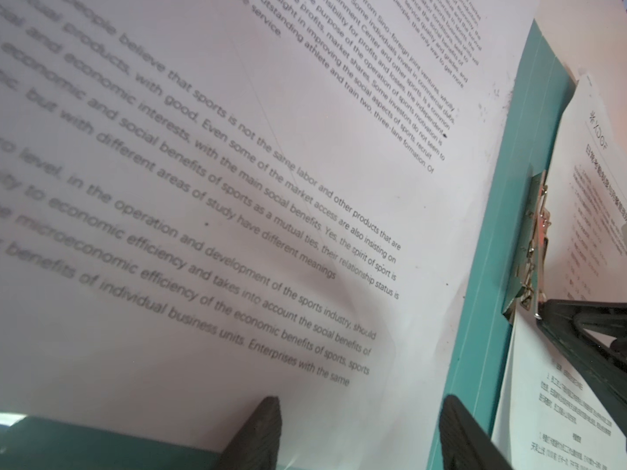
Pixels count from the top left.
The left/right displacement of the teal folder at (x=42, y=447) relative to the tool tip is 72 millimeters left.
